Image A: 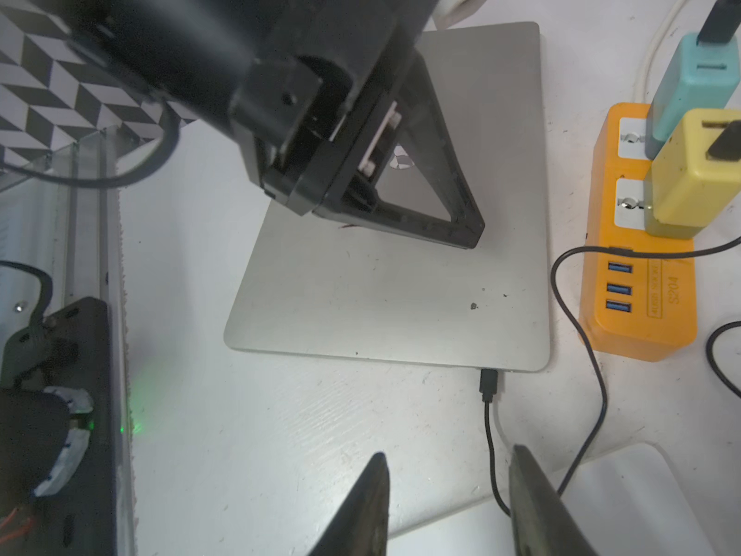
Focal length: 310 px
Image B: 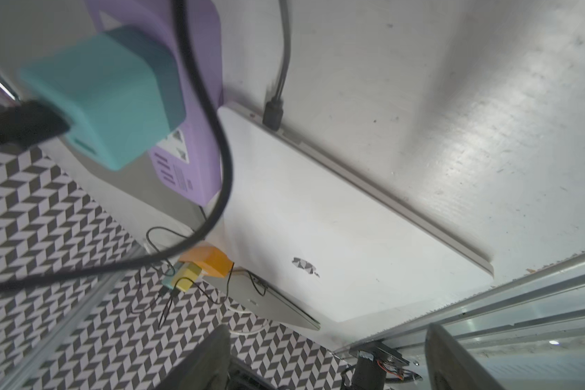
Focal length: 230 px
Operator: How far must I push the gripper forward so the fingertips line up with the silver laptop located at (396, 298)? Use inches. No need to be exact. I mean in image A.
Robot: 5 inches
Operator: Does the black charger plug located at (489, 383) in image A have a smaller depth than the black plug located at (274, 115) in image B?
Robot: no
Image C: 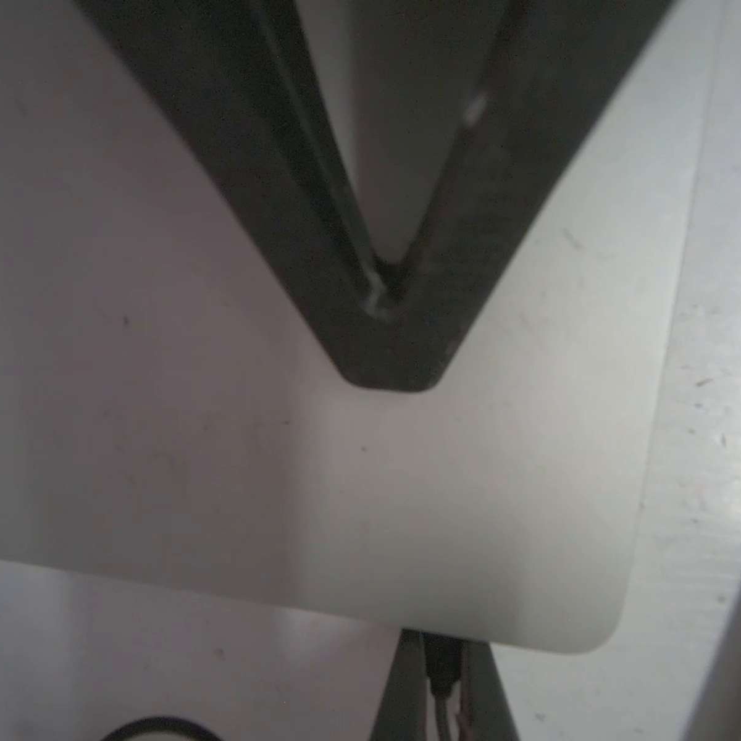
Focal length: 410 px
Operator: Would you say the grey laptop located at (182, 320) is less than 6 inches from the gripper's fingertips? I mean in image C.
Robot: yes
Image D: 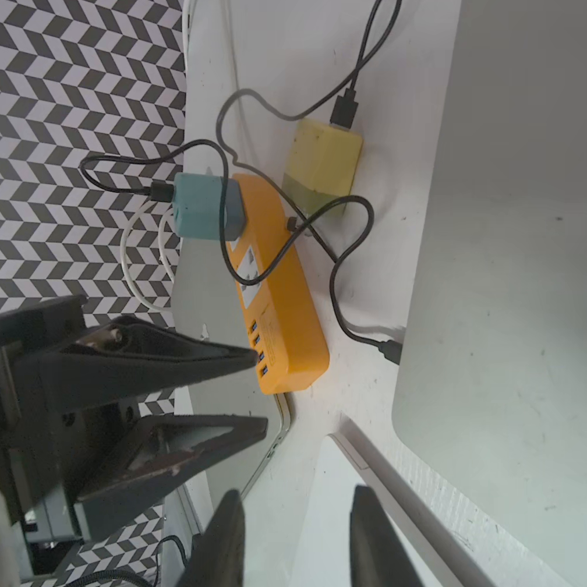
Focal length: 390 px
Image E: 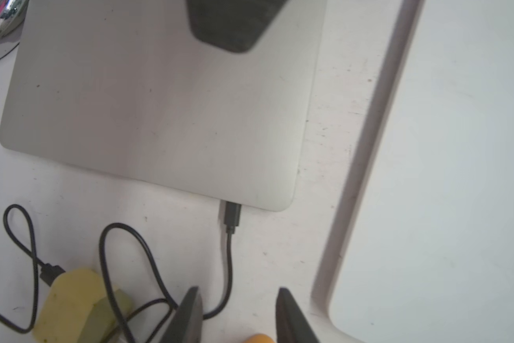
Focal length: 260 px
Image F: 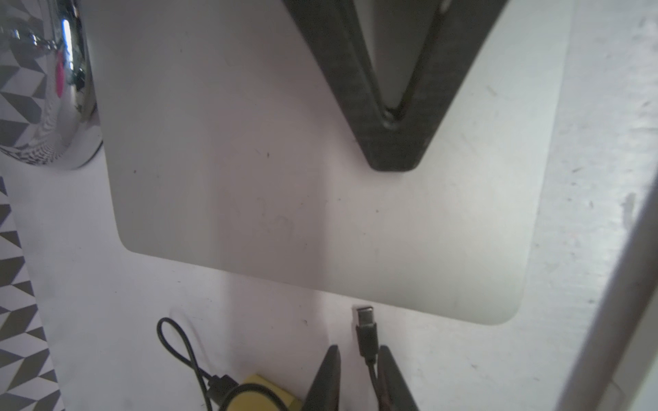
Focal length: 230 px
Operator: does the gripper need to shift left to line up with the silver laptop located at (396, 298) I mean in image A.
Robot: yes
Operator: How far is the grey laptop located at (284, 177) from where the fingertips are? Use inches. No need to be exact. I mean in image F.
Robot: 3 inches
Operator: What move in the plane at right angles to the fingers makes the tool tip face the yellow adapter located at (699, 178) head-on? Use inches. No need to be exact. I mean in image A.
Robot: right: 5 inches and up: 3 inches
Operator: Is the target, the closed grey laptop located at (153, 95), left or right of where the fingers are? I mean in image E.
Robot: left
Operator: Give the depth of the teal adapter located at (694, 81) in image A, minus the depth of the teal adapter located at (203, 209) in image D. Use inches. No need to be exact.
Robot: -5 inches
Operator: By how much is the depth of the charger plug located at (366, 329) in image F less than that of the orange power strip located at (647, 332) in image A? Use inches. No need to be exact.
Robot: 2 inches
